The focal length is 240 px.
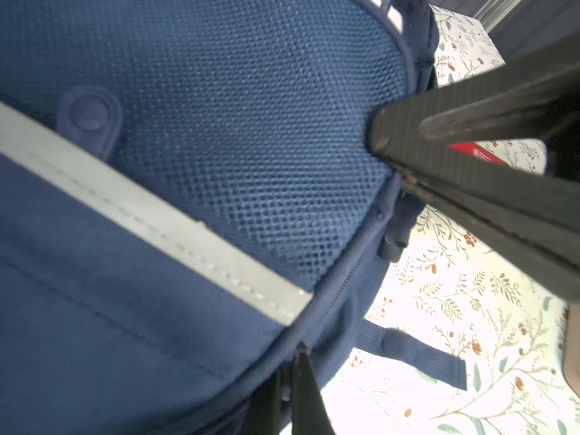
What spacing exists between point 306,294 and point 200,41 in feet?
0.276

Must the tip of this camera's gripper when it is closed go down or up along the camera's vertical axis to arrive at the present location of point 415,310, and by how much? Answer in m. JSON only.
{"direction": "down", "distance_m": 0.033}

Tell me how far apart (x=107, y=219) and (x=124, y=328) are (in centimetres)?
2.7

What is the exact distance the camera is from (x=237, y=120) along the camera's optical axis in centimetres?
7.6

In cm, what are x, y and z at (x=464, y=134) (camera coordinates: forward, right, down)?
(8.2, 5.7, -2.6)

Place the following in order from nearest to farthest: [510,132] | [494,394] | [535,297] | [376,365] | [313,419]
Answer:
1. [313,419]
2. [510,132]
3. [376,365]
4. [494,394]
5. [535,297]

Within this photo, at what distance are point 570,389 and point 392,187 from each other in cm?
38.3

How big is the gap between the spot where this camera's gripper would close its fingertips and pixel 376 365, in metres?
0.149

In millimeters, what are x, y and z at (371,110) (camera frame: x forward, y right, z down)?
(84, 28, -34)

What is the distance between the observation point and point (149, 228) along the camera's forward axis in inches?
2.50

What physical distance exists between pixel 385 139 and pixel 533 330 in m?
0.357

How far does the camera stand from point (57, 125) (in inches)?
2.35

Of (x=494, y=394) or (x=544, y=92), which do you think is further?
(x=494, y=394)

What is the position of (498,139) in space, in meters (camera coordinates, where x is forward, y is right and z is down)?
(0.086, 0.072, -0.025)

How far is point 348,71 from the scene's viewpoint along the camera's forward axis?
0.083m

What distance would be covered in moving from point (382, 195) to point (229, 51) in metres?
0.068

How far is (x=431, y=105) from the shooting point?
73 millimetres

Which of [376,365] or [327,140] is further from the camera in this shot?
[376,365]

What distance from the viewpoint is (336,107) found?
8.0cm

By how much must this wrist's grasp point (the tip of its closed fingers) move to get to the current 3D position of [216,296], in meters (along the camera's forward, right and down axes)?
(-0.026, -0.018, -0.030)

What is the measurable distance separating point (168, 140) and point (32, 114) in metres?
0.033

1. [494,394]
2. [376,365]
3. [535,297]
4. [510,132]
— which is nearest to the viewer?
[510,132]

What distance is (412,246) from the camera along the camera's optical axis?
0.873 feet

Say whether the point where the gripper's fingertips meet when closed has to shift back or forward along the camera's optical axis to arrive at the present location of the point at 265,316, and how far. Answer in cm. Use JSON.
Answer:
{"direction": "back", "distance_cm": 2.0}

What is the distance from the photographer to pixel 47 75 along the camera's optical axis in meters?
0.064

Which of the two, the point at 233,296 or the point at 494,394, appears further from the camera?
the point at 494,394

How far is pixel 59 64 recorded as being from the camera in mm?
66
